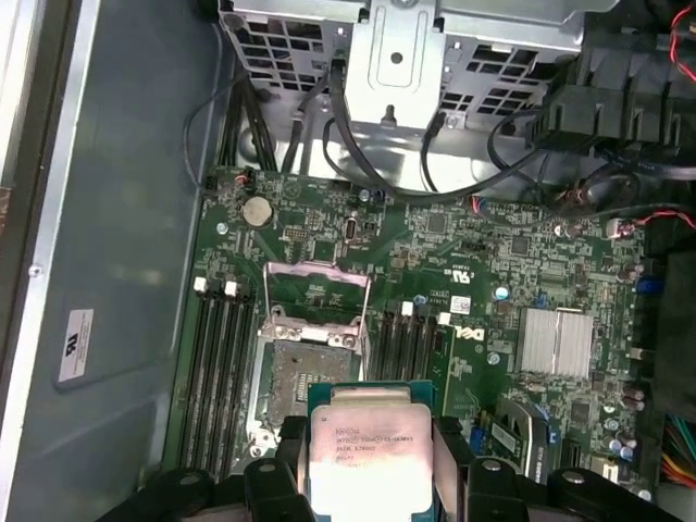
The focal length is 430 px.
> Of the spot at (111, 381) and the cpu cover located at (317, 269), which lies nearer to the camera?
That's the spot at (111, 381).
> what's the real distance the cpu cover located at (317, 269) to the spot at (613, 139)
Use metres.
I get 0.189 metres.
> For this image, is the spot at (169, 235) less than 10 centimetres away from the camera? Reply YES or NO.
NO.
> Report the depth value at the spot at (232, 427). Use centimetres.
Roughly 28.6 centimetres.
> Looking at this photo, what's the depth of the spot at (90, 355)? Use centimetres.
The spot at (90, 355) sits about 19.5 centimetres away.
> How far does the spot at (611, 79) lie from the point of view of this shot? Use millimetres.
That's 224 millimetres.
